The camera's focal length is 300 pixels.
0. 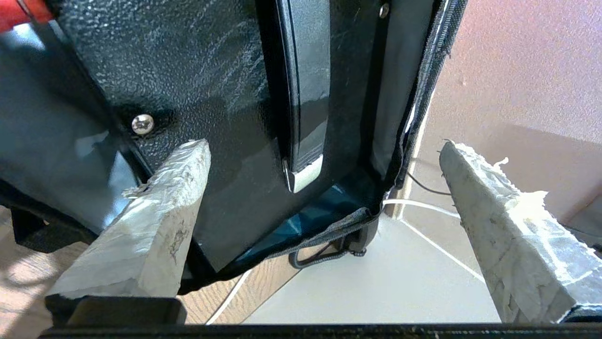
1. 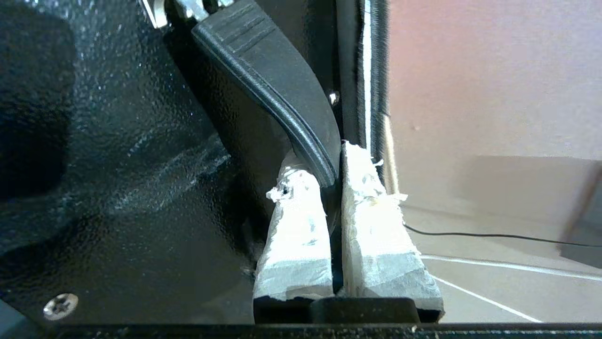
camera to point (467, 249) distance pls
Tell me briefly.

The distance between the lens and point (467, 249) is 17.6 inches.

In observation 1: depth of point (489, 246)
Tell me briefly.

In camera coordinates, point (489, 246) has a depth of 16.5 inches.

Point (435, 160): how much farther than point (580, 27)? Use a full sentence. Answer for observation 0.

Behind point (580, 27), at a greater camera distance, sits point (435, 160), by 8.5 inches.

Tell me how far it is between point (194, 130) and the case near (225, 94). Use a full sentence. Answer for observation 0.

The actual distance between point (194, 130) and the case near (225, 94) is close to 0.9 inches.

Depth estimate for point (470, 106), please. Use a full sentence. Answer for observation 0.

The distance from the camera to point (470, 106) comes out to 15.6 inches.

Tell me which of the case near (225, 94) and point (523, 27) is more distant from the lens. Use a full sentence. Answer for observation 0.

As for the case near (225, 94) and point (523, 27), the farther away is point (523, 27).

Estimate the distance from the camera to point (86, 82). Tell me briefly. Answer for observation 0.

The camera sees point (86, 82) at a depth of 3.9 inches.

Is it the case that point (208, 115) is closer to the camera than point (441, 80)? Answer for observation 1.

Yes.

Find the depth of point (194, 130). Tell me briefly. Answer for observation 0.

The distance from the camera to point (194, 130) is 5.4 inches.

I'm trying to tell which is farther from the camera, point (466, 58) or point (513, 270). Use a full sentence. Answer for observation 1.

Between point (466, 58) and point (513, 270), the more distant from the lens is point (513, 270).

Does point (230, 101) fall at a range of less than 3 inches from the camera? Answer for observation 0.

No.

